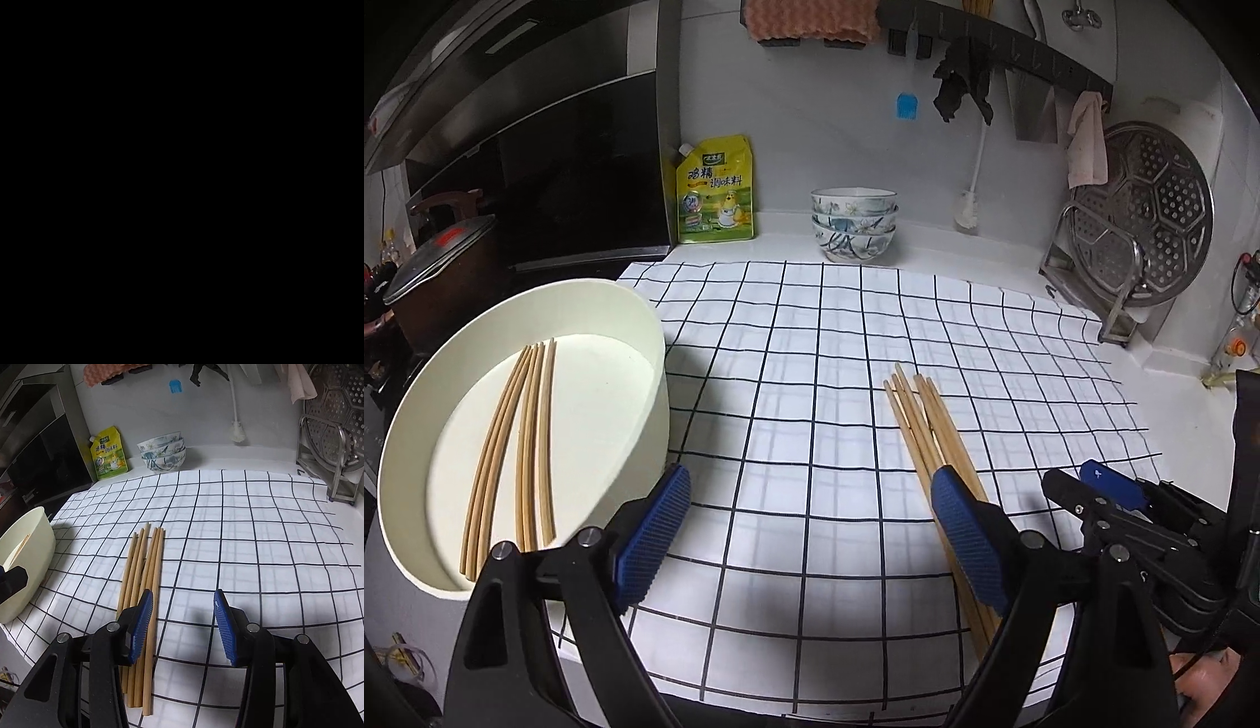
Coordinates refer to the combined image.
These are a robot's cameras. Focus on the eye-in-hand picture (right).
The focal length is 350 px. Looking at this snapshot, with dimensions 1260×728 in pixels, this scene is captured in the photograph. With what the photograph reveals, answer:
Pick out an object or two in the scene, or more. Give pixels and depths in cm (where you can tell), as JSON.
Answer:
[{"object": "cream oval container", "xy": [644, 347], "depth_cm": 25.7}, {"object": "yellow seasoning pouch", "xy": [715, 191], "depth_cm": 47.2}, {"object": "checked cloth", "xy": [823, 360], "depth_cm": 31.4}, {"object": "pot", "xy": [437, 269]}, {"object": "steamer plate", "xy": [1143, 224]}]

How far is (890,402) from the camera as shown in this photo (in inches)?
10.87

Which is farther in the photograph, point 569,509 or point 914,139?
point 914,139

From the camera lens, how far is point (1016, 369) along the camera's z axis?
0.32 m

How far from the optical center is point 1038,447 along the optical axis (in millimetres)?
249

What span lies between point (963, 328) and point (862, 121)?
1.136 feet

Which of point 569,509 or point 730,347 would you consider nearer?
point 569,509

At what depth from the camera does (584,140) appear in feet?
1.12

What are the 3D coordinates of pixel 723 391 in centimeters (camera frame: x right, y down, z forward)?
(-7.4, 1.3, 27.9)

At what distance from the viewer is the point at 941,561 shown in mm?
182

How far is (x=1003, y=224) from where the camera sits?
1.636 feet

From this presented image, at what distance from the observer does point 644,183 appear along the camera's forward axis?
1.334 ft

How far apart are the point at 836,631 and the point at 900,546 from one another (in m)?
0.07

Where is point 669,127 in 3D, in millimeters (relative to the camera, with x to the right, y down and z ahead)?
(-214, -370, 383)

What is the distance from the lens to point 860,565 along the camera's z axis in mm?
181

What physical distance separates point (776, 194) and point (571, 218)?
35.9cm

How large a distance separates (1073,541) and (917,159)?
1.755 ft
